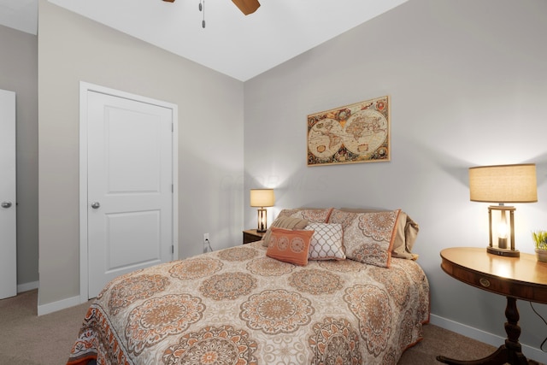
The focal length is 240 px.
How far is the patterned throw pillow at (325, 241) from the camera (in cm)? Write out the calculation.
Edge pixels: (304, 229), (342, 229)
Physical size ≈ 29.9 cm
Apparent size = 342 − 304 = 38 px
Depth = focal length × physical size ÷ apparent size = 240 × 29.9 ÷ 38 = 188.8 cm
